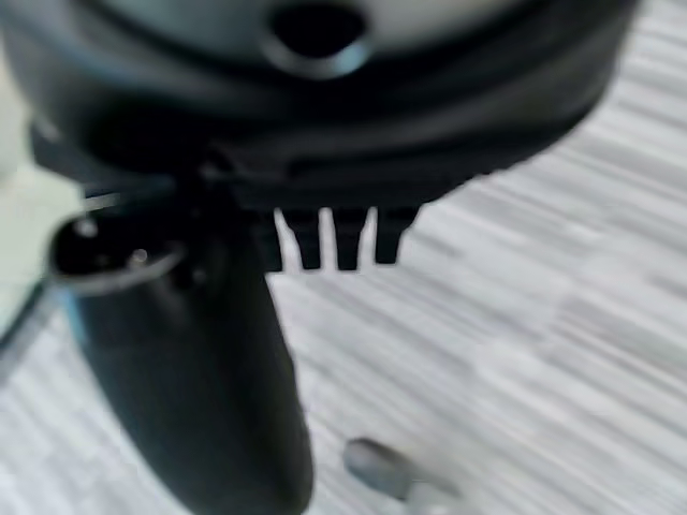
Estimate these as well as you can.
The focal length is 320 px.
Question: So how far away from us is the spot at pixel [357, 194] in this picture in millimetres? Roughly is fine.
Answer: Approx. 73 mm.

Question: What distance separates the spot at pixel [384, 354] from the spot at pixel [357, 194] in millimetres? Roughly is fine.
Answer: Approx. 552 mm.

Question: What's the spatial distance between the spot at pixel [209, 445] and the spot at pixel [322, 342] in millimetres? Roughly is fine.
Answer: Approx. 553 mm.

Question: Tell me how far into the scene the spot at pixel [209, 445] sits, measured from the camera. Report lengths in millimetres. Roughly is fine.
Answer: Approx. 83 mm.

